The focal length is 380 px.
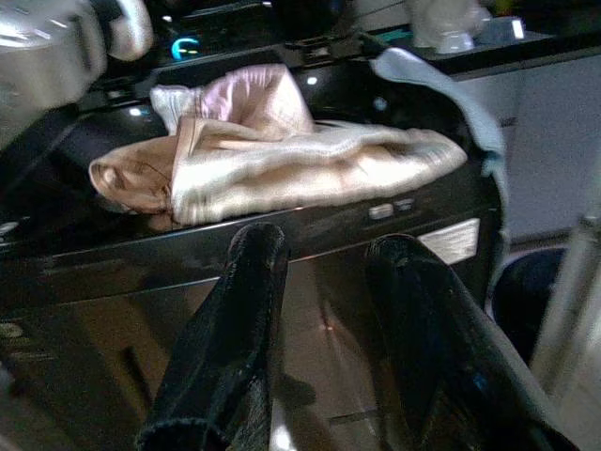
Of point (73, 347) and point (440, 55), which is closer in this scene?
point (73, 347)

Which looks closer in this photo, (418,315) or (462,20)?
(418,315)

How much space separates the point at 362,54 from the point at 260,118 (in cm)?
22.3

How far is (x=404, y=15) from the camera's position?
3.249 ft

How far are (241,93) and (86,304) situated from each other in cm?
28.2

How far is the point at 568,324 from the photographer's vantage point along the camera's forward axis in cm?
36.6

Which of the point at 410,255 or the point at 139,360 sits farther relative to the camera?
the point at 139,360

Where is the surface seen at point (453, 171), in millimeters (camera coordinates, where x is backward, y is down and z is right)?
(-328, -42, 132)

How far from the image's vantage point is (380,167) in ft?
1.028

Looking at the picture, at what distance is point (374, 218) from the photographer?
32.5cm

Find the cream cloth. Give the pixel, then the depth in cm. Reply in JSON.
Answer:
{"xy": [281, 165], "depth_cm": 31.0}

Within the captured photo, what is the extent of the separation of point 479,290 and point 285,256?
0.375 meters

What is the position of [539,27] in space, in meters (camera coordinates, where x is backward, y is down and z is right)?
(-0.868, -0.441, 0.547)

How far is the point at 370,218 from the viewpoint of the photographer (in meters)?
0.324

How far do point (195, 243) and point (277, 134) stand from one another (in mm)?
169

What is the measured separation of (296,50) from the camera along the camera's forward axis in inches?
22.74

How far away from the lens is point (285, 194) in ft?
1.016

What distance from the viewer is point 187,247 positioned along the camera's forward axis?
1.063 ft
